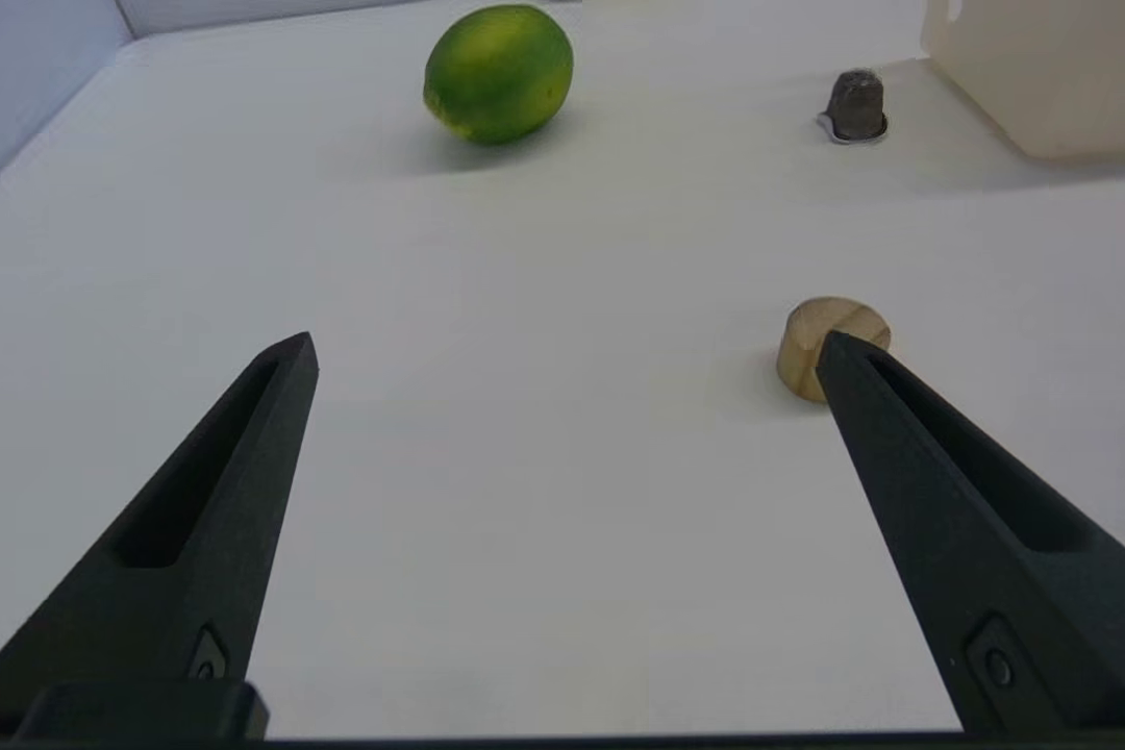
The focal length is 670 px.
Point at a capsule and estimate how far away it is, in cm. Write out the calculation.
Pixel: (855, 105)
Edge pixels: (846, 71), (857, 144)
Size in pixels = √((857 - 846)² + (144 - 71)²) = 74 px
True size ≈ 3.6 cm
Depth = focal length · true size / size in pixels = 670 · 3.6 / 74 = 32.6 cm
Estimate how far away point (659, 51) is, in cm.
44.0
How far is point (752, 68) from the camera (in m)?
0.408
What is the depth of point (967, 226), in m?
0.282
